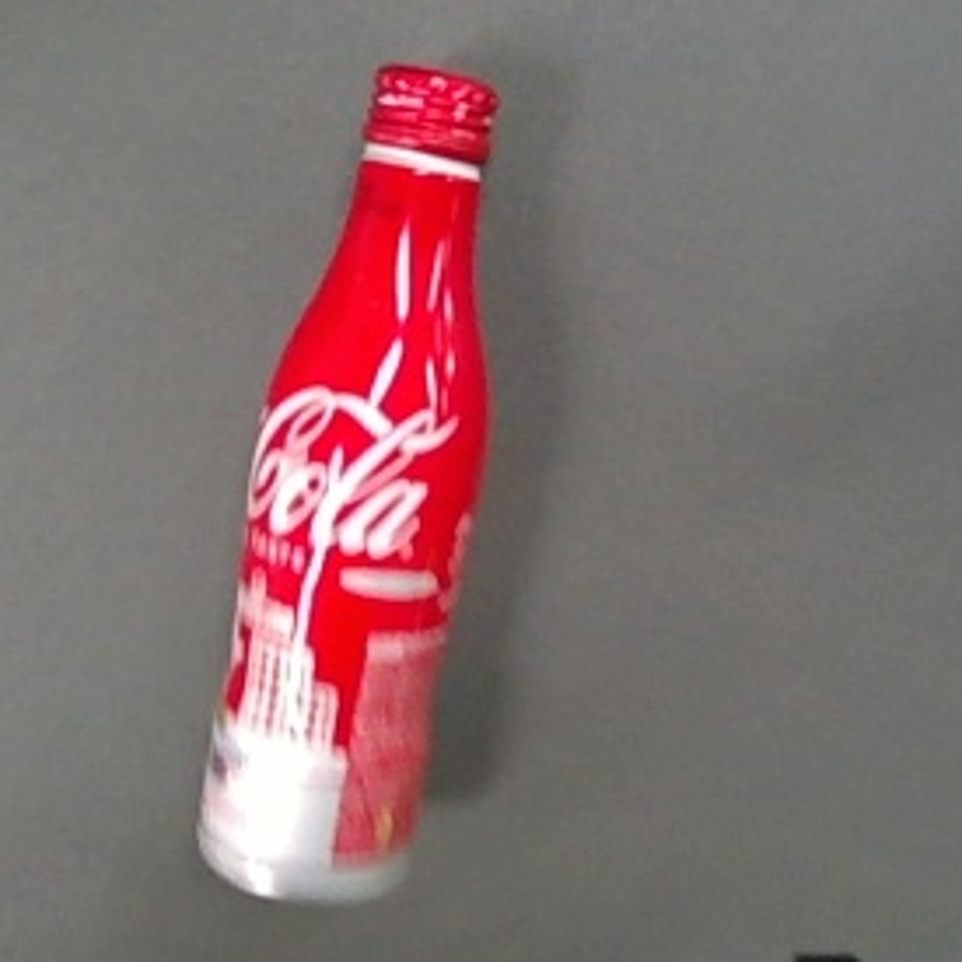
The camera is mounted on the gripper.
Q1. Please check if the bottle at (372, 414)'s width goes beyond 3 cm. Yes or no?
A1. Yes

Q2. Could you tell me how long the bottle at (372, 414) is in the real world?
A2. Around 18.6 cm

